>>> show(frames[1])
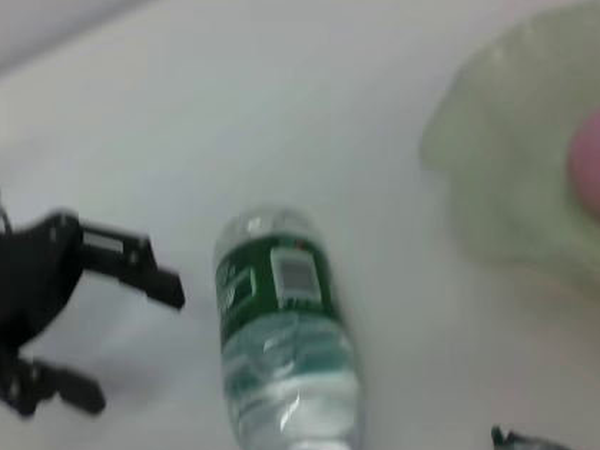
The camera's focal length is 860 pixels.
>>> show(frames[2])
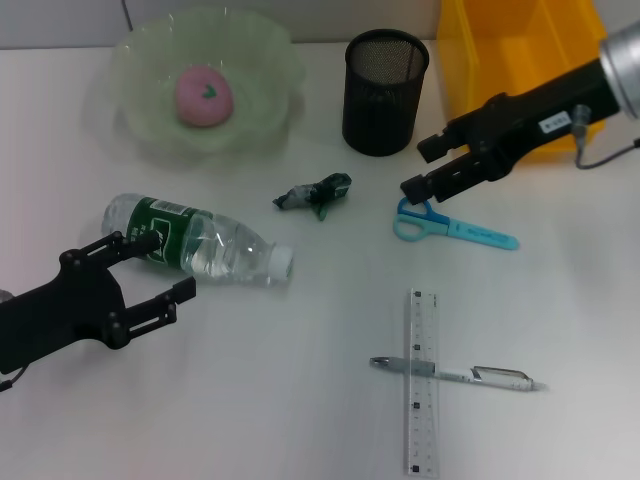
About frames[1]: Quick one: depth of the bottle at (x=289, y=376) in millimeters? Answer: 359 mm
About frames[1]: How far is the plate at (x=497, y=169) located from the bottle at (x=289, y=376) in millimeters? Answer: 165 mm
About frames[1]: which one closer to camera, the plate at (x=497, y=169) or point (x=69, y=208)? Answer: the plate at (x=497, y=169)
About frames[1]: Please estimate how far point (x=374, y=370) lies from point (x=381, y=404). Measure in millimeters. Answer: 21 mm
